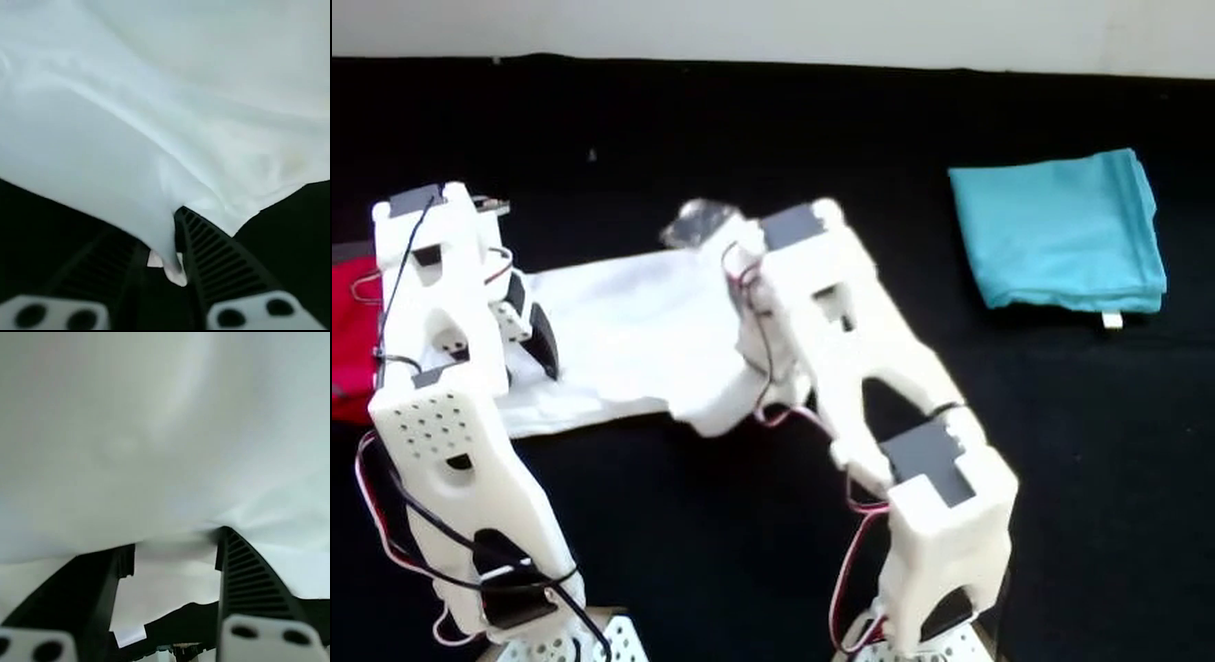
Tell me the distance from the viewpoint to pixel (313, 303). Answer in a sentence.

That's 215 millimetres.

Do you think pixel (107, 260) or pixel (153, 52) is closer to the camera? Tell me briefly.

Pixel (107, 260), I think.

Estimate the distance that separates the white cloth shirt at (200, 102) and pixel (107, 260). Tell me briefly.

Roughly 87 millimetres in a straight line.

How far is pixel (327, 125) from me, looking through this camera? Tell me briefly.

155 millimetres.

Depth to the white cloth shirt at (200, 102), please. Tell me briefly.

Maybe 151 millimetres.

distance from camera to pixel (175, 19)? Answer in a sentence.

It's about 136 millimetres away.

